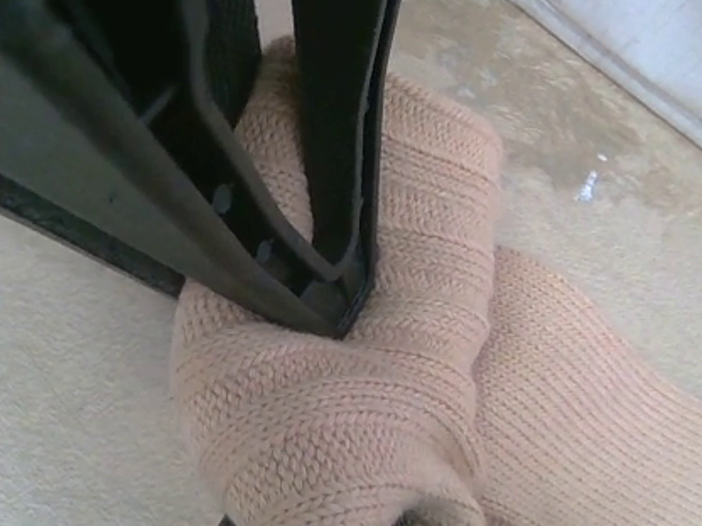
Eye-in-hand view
Query: How far away does point column 444, row 370 sit from the point where this was shot?
Result: Around 9.5 cm.
Query: Which is further off, point column 417, row 504 or point column 625, row 63?
Result: That's point column 625, row 63.
Query: In the actual world, point column 444, row 370 is how far from point column 625, row 63?
Result: Looks like 13.4 cm.
